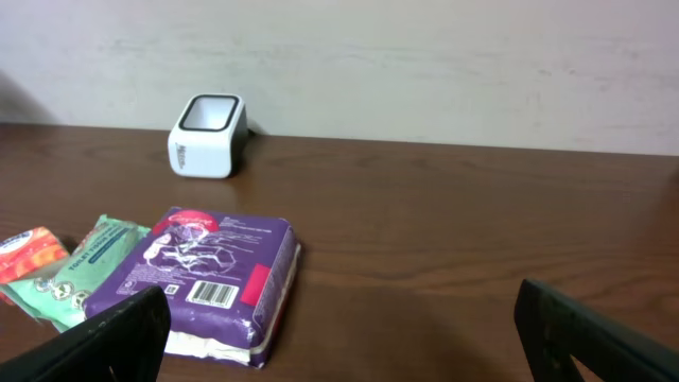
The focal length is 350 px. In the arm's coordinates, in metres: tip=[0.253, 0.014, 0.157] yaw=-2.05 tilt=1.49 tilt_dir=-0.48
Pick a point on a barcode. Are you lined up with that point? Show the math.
Barcode: at (210, 293)
Going straight down, the gripper lands: below the picture
Error right in the picture ≈ -0.086 m
Error up in the picture ≈ 0.103 m
Picture right, in the arm's axes = (cos(yaw), sin(yaw)) = (cos(-2.05), sin(-2.05)) = (-0.461, -0.887)
Picture up, in the arm's axes = (-sin(yaw), cos(yaw)) = (0.887, -0.461)
Move = error right * picture right + error up * picture up = -0.086 * (-0.461, -0.887) + 0.103 * (0.887, -0.461) = (0.131, 0.029) m
Goal = tip + move = (0.253, 0.014) + (0.131, 0.029) = (0.384, 0.043) m
Length of the move = sqrt(0.131^2 + 0.029^2) = 0.134 m
Lined up (within 0.02 m)? 0.134 >= 0.02, so no
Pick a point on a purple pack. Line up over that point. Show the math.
Purple pack: at (218, 258)
Going straight down, the gripper lands: below the picture
Error right in the picture ≈ -0.091 m
Error up in the picture ≈ 0.136 m
Picture right, in the arm's axes = (cos(yaw), sin(yaw)) = (cos(-2.05), sin(-2.05)) = (-0.461, -0.887)
Picture up, in the arm's axes = (-sin(yaw), cos(yaw)) = (0.887, -0.461)
Move = error right * picture right + error up * picture up = -0.091 * (-0.461, -0.887) + 0.136 * (0.887, -0.461) = (0.163, 0.018) m
Goal = tip + move = (0.253, 0.014) + (0.163, 0.018) = (0.416, 0.032) m
Length of the move = sqrt(0.163^2 + 0.018^2) = 0.164 m
Lined up before the move (within 0.02 m)? 0.164 >= 0.02, so no
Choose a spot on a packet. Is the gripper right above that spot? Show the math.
Packet: at (50, 297)
Going straight down, the gripper lands: below the picture
Error right in the picture ≈ -0.213 m
Error up in the picture ≈ 0.113 m
Picture right, in the arm's axes = (cos(yaw), sin(yaw)) = (cos(-2.05), sin(-2.05)) = (-0.461, -0.887)
Picture up, in the arm's axes = (-sin(yaw), cos(yaw)) = (0.887, -0.461)
Move = error right * picture right + error up * picture up = -0.213 * (-0.461, -0.887) + 0.113 * (0.887, -0.461) = (0.198, 0.137) m
Goal = tip + move = (0.253, 0.014) + (0.198, 0.137) = (0.451, 0.151) m
Length of the move = sqrt(0.198^2 + 0.137^2) = 0.241 m
Lined up (within 0.02 m)? 0.241 >= 0.02, so no
